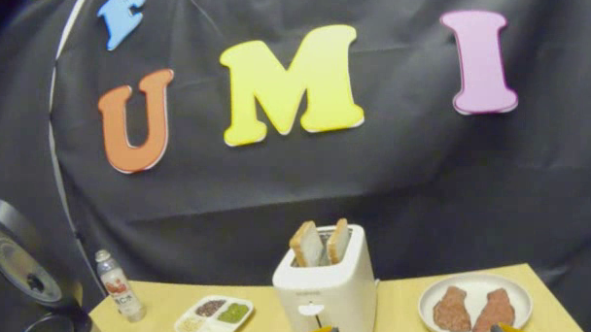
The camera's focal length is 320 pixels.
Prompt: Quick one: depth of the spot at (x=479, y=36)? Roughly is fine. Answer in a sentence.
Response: That's 62 cm.

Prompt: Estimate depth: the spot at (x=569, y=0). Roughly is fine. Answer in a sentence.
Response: The spot at (x=569, y=0) sits about 51 cm away.

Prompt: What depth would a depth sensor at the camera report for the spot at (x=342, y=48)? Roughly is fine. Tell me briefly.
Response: About 74 cm from the camera.

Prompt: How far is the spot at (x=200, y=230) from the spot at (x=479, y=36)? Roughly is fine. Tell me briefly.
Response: Around 93 cm.

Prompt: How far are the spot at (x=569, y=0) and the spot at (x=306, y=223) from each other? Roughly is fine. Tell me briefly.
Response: Looks like 97 cm.

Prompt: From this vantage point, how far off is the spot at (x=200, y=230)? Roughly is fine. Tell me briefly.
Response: Roughly 85 cm.

